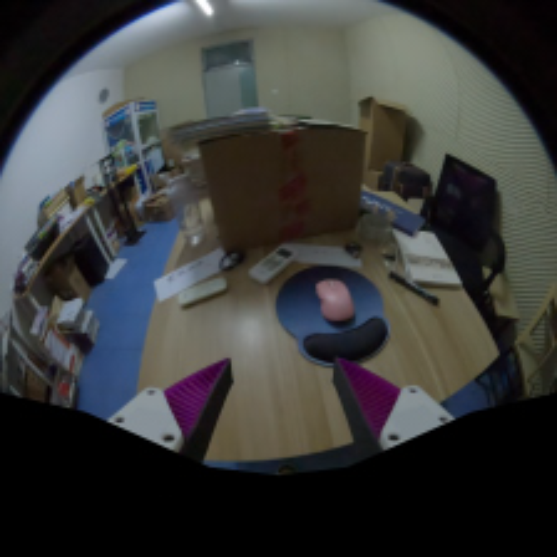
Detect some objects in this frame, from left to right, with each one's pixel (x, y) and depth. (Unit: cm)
white paper sheet: [118, 264]; 186.8 cm
cardboard box: [157, 207]; 230.7 cm
clear glass cup: [192, 222]; 59.9 cm
white remote control: [202, 292]; 47.5 cm
white paper sheet: [205, 267]; 55.8 cm
cardboard box: [272, 187]; 48.7 cm
white remote control: [277, 259]; 52.9 cm
blue mouse pad: [297, 304]; 44.4 cm
white paper sheet: [304, 252]; 57.1 cm
pink computer mouse: [336, 304]; 39.3 cm
cardboard box: [371, 180]; 191.5 cm
clear glass cup: [376, 227]; 55.9 cm
cardboard box: [384, 123]; 148.4 cm
blue book: [406, 222]; 62.1 cm
open notebook: [426, 262]; 49.1 cm

